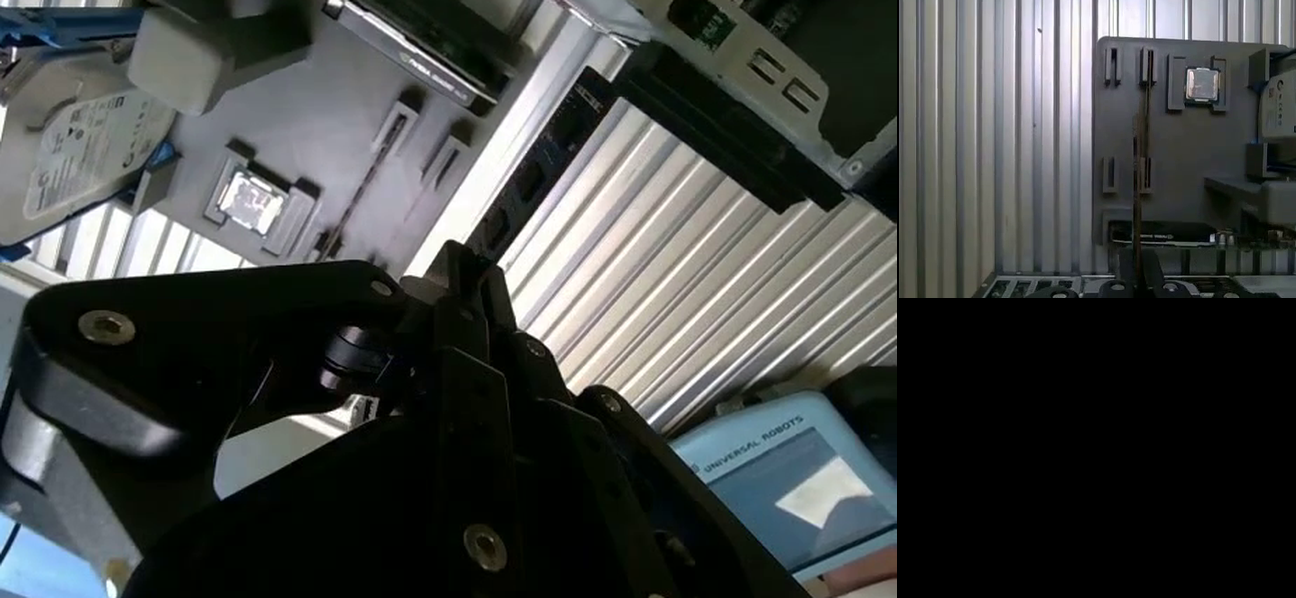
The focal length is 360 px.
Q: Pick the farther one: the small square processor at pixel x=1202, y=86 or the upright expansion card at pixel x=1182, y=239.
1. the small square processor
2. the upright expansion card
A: 1
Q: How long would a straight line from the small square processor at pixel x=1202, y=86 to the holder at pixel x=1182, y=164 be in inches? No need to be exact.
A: 3 in
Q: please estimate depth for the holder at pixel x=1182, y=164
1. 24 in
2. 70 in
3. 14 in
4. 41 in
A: 3
